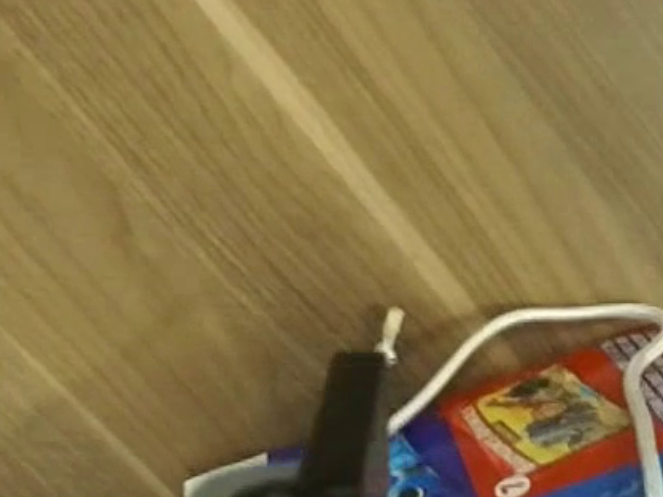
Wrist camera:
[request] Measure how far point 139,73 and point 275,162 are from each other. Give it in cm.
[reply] The distance is about 6.6 cm.
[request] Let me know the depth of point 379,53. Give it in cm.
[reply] Maybe 49.2 cm.
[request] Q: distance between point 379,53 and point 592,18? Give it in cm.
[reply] That's roughly 9.3 cm.
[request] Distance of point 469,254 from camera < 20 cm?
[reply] Nope
